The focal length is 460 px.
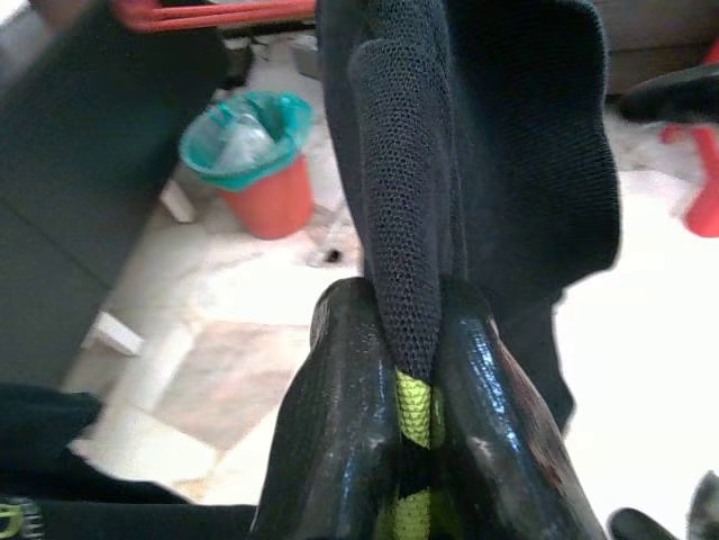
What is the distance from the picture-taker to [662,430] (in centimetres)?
72.2

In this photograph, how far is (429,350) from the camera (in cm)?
6.5

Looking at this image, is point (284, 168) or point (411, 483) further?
point (284, 168)

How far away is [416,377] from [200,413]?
92.3 centimetres

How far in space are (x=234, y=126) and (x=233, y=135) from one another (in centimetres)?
2.8

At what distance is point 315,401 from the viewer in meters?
0.059

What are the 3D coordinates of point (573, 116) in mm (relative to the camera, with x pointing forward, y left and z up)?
(108, -51, 37)

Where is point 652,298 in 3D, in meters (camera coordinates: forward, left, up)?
(0.853, -0.550, -0.057)

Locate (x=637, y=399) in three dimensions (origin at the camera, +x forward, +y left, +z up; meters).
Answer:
(0.756, -0.464, -0.221)

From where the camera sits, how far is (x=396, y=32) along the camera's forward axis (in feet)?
0.257

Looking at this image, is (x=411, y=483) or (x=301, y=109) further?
(x=301, y=109)

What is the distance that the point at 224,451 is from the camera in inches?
32.89

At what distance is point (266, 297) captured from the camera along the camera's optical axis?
1015 millimetres

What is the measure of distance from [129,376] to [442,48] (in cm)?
105.2

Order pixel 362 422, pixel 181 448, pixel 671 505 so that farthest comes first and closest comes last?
pixel 181 448
pixel 671 505
pixel 362 422

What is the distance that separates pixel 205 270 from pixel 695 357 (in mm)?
1025

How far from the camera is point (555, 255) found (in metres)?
0.127

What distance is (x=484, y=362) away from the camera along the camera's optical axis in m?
0.061

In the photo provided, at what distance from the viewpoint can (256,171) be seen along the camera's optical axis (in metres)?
0.892

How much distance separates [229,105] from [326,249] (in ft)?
1.294

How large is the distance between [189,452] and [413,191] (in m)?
0.917

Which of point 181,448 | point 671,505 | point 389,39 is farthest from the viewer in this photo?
point 181,448
